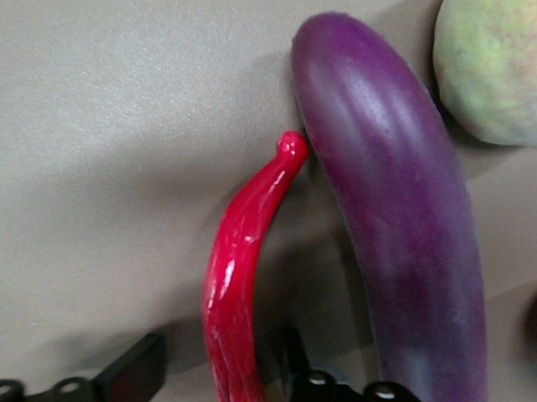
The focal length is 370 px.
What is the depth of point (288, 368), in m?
0.127
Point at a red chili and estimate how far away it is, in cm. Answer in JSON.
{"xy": [228, 288], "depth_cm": 12.1}
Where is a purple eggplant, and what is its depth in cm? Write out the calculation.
Location: (375, 128)
Edge pixels: (351, 237), (469, 201)
Size in pixels = sqrt((469 - 351)^2 + (237 - 201)^2) = 123 px
True size: about 3.8 cm
Distance from the camera = focal length * true size / size in pixels = 370 * 3.8 / 123 = 11.4 cm
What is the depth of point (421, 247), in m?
0.113
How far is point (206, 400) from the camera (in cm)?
15.1
